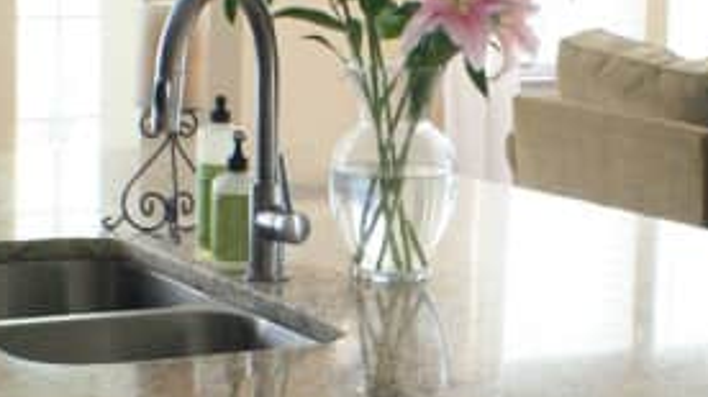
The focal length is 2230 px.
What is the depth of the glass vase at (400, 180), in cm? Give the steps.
Edges: (386, 97), (397, 282)
Real size ≈ 24.2 cm
Apparent size = √((397 - 386)² + (282 - 97)²) = 185 px
Depth = focal length × real size / apparent size = 2230 × 24.2 / 185 = 291.7 cm
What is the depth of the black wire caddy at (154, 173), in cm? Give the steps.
Edges: (182, 113), (181, 243)
Real size ≈ 19.5 cm
Apparent size = √((182 - 181)² + (243 - 113)²) = 130 px
Depth = focal length × real size / apparent size = 2230 × 19.5 / 130 = 334.5 cm
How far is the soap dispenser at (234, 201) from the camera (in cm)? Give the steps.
Edges: (236, 131), (231, 271)
Real size ≈ 19.1 cm
Apparent size = √((236 - 231)² + (271 - 131)²) = 140 px
Depth = focal length × real size / apparent size = 2230 × 19.1 / 140 = 304.2 cm
